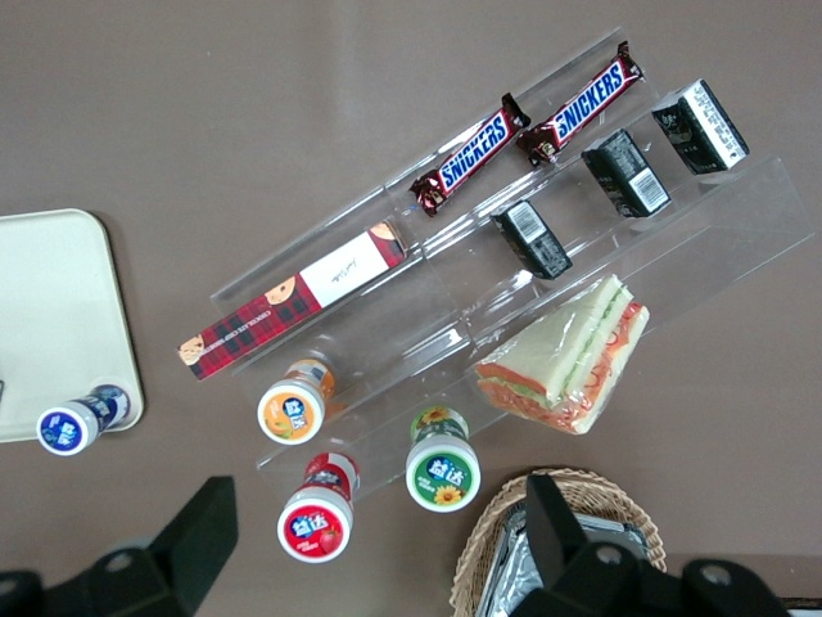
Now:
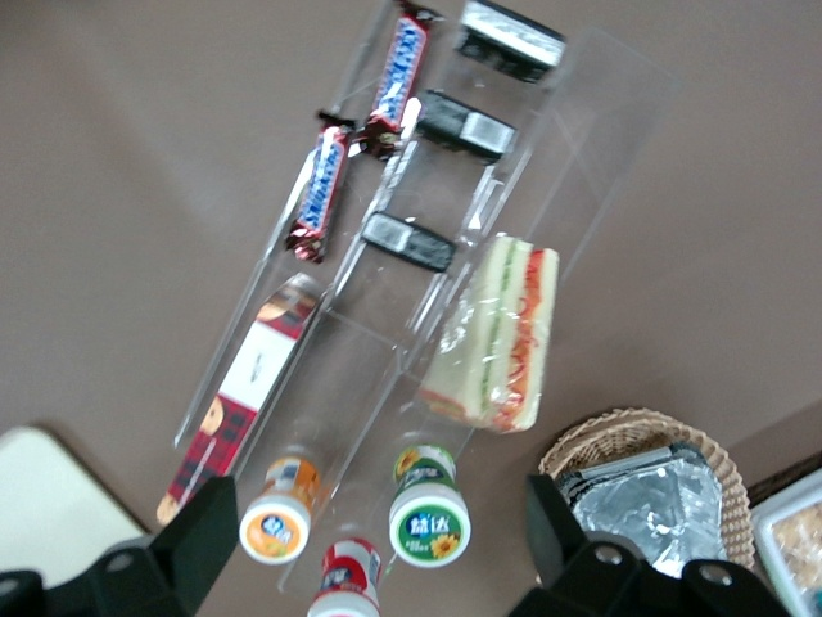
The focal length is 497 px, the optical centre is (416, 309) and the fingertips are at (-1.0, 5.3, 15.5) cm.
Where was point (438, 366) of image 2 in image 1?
[520, 350]
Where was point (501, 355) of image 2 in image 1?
[586, 366]
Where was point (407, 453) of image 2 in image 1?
[437, 408]
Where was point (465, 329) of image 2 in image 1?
[563, 331]
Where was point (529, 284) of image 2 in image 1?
[622, 325]
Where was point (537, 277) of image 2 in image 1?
[630, 323]
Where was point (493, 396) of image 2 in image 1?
[571, 393]
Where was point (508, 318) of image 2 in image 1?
[601, 341]
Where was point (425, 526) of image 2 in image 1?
[443, 471]
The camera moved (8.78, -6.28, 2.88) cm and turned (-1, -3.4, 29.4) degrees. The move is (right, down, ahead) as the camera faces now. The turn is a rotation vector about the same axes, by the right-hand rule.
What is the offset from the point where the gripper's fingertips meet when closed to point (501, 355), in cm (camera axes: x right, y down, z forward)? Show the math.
In image 1: (586, 366)
Lens distortion: small
Without the rotation = (586, 366) rotated by (1, 3.4, -29.4) degrees = (622, 259)
Disparity in x = 622 - 501 = 121 px
Pixels from centre = 622 - 416 = 206 px
Depth = (focal length × move right - pixels from centre × move ahead) / disparity = (497 × 8.78 - 206 × 2.88) / 121 = (4363.66 - 593.28) / 121 = 3770.38 / 121 = 31.2 cm
Right of the camera = (x - centre x) × depth / focal length = (501 - 416) × 31.2 / 497 = 5.3 cm
Down from the camera = (y - centre y) × depth / focal length = (355 - 309) × 31.2 / 497 = 2.9 cm
Offset = (right, down, depth) - fingertips = (5.3, 2.9, 31.2) - (-1.0, 5.3, 15.5) = (6.3, -2.4, 15.7) cm
Between the fingers? no
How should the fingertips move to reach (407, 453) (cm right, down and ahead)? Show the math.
In image 1: (437, 408)
Lens distortion: small
Without the rotation = (437, 408) rotated by (1, 3.4, -29.4) degrees = (509, 370)
Disparity in x = 509 - 407 = 102 px
Pixels from centre = 509 - 416 = 93 px
Depth = (focal length × move right - pixels from centre × move ahead) / disparity = (497 × 8.78 - 93 × 2.88) / 102 = (4363.66 - 267.84) / 102 = 4095.82 / 102 = 40.2 cm
Right of the camera = (x - centre x) × depth / focal length = (407 - 416) × 40.2 / 497 = -0.7 cm
Down from the camera = (y - centre y) × depth / focal length = (453 - 309) × 40.2 / 497 = 11.6 cm
Offset = (right, down, depth) - fingertips = (-0.7, 11.6, 40.2) - (-1.0, 5.3, 15.5) = (0.3, 6.3, 24.7) cm
Between the fingers? no
